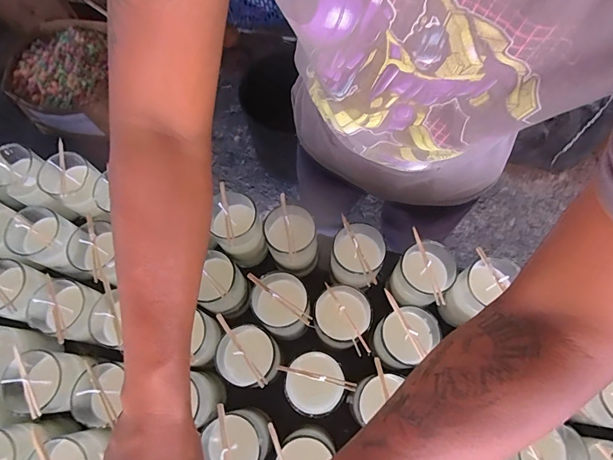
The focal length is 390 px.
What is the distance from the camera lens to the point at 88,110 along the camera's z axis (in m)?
1.326

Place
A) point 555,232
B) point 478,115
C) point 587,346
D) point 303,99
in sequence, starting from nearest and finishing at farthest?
point 587,346
point 555,232
point 478,115
point 303,99

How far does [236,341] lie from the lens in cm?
42.8

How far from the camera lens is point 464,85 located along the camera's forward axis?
29.8 cm

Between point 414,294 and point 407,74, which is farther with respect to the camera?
point 414,294

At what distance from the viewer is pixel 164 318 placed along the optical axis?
30.4 cm

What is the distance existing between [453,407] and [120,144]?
29.7cm

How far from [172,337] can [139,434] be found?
0.256 ft

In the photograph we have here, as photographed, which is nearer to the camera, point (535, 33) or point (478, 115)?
point (535, 33)

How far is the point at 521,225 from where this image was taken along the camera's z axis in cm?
132.8

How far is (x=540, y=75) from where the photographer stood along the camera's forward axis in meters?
0.245

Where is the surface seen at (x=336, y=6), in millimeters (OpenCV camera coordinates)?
(21, -157, 273)

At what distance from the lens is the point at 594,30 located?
0.206 meters

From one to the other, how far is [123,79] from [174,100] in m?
0.036

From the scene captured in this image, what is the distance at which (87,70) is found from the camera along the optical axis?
1370mm

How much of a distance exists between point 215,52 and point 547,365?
29.7cm

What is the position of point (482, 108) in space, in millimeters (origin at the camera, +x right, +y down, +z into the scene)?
(134, -92, 294)

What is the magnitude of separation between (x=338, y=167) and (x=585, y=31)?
0.410 metres

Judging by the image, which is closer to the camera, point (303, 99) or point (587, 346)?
point (587, 346)

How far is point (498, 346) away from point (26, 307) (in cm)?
49.7

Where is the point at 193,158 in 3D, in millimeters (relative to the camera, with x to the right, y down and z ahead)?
(-90, -57, 308)

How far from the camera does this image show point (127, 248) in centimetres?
30.0

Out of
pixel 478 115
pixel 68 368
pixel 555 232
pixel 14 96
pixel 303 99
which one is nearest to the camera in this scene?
pixel 555 232
